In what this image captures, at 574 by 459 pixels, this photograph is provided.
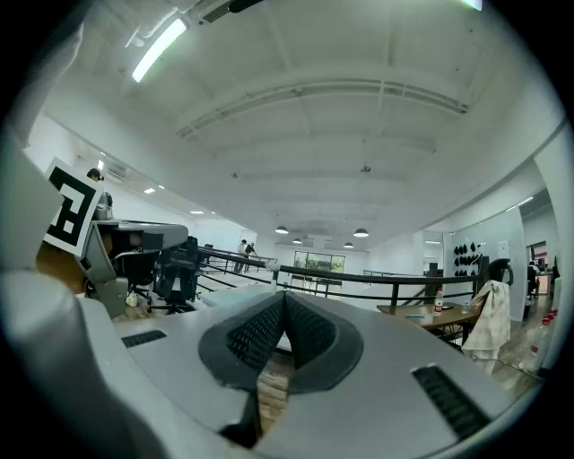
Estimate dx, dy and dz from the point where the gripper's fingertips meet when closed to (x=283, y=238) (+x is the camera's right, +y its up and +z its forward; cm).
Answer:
(-16.2, -64.0, 788.6)

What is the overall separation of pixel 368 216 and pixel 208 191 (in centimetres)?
642.8

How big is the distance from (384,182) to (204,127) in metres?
4.68

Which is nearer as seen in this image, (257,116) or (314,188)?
(257,116)

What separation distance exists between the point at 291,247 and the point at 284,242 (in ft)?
1.77

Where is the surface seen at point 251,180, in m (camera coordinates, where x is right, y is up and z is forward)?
(-1.231, 1.639, 4.524)

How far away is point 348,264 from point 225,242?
681.6 centimetres

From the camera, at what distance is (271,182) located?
14.696 ft

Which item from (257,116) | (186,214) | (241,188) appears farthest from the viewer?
(186,214)

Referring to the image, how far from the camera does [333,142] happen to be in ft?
8.31

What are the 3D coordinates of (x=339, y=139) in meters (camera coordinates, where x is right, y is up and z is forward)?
(1.093, 1.824, 2.412)

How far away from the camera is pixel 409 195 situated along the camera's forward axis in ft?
9.84

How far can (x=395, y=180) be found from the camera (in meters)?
3.07

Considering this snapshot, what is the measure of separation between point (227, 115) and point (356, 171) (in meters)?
3.23

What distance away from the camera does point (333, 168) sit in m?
3.32

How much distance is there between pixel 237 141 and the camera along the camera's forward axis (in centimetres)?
283.3

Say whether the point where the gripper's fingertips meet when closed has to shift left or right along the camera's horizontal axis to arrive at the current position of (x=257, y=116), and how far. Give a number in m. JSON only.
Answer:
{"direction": "left", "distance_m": 0.551}

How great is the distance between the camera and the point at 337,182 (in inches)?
150.06

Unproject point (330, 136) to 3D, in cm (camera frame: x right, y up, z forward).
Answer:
(89.7, 185.9, 239.9)

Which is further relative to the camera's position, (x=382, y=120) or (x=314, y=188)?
(x=314, y=188)

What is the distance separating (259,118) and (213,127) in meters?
1.11

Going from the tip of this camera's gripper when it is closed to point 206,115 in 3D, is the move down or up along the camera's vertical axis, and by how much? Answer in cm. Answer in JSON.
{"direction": "up", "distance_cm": 217.6}

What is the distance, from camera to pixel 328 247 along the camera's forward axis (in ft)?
24.87

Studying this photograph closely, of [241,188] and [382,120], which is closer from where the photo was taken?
[382,120]

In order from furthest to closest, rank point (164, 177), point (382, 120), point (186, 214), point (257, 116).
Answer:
point (186, 214) → point (164, 177) → point (257, 116) → point (382, 120)

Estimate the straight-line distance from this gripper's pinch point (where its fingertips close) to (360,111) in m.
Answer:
2.87

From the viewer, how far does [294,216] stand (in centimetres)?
674.0
